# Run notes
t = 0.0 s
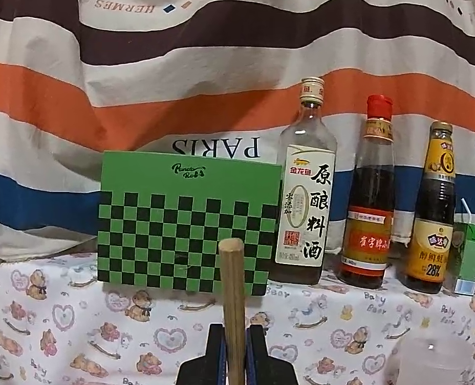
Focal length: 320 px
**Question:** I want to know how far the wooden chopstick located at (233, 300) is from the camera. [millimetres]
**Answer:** 93

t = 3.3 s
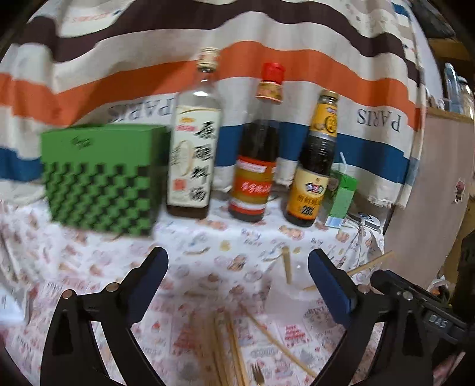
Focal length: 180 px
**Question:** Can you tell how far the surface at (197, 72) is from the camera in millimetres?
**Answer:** 204

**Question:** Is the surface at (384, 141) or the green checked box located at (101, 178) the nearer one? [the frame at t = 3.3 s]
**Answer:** green checked box located at (101, 178)

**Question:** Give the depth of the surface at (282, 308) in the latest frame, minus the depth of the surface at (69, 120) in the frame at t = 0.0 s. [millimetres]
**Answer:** -88

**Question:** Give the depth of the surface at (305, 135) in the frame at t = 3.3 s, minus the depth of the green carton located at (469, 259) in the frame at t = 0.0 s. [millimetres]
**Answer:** -89

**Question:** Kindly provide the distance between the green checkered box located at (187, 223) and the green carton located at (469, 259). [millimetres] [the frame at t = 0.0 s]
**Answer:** 400

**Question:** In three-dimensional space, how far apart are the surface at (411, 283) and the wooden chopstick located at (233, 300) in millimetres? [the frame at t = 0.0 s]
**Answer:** 386

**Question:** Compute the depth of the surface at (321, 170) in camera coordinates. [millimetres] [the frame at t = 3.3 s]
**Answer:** 270

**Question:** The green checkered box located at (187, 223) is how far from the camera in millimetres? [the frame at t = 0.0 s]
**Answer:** 292

